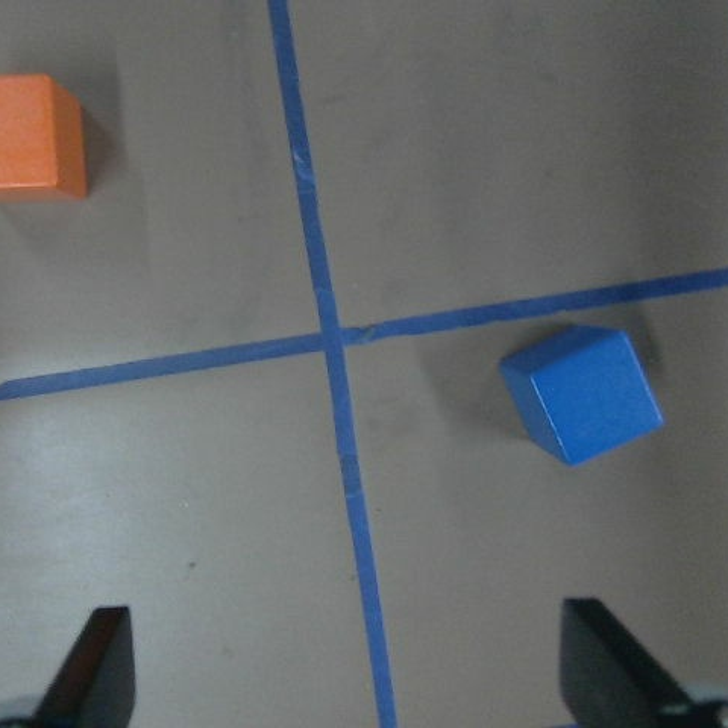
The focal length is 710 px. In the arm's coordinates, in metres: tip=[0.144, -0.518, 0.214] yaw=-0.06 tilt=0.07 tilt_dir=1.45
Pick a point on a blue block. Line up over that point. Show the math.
Blue block: pixel (578, 385)
Going straight down, the gripper lands at: (312, 455)
Offset right in the image ≈ 0.122 m
Offset up in the image ≈ 0.039 m
Image right, in the arm's axes = (cos(yaw), sin(yaw)) = (cos(-0.06), sin(-0.06)) = (0.998, -0.060)
Image up, in the arm's axes = (-sin(yaw), cos(yaw)) = (0.060, 0.998)
Move = offset right × image right + offset up × image up = 0.122 × (0.998, -0.060) + 0.039 × (0.060, 0.998) = (0.124, 0.032) m
Goal = tip + move = (0.144, -0.518) + (0.124, 0.032) = (0.268, -0.486) m
Length of the move = √(0.124² + 0.032²) = 0.128 m
Already lined up (within 0.02 m)? 0.128 ≥ 0.02, so no
